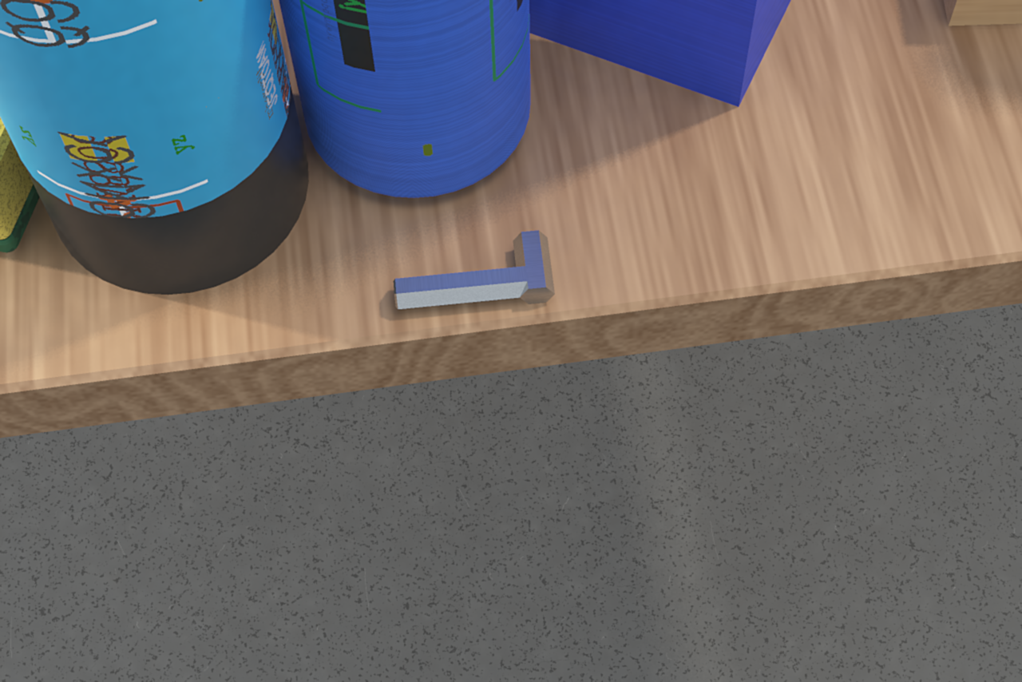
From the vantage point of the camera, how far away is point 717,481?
123.0 centimetres

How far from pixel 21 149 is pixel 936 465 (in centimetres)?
93.7

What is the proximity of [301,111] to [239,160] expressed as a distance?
7.1 cm

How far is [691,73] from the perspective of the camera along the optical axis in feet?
1.60

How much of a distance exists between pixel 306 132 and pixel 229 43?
0.322 feet

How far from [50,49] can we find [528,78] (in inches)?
5.78

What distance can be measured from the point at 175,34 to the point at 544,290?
0.13m

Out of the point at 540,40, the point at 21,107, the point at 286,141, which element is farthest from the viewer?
the point at 540,40

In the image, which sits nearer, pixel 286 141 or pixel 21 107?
pixel 21 107

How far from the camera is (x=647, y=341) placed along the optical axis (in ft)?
1.56

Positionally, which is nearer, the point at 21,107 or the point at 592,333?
the point at 21,107

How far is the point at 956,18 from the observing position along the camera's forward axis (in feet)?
1.64

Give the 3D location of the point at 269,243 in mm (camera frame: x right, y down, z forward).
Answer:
(-69, -28, 464)

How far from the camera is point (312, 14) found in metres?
0.41

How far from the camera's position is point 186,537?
3.991ft

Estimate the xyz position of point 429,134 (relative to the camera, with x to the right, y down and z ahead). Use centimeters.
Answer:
(-2.2, -5.6, 44.4)

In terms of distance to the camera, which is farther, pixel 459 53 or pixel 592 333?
pixel 592 333

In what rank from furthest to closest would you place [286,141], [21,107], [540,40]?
[540,40] > [286,141] > [21,107]

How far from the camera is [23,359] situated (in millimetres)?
454

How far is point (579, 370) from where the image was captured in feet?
4.19

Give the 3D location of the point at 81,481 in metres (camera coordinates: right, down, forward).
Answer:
(-0.326, 0.106, 1.240)

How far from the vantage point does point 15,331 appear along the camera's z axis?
458 millimetres
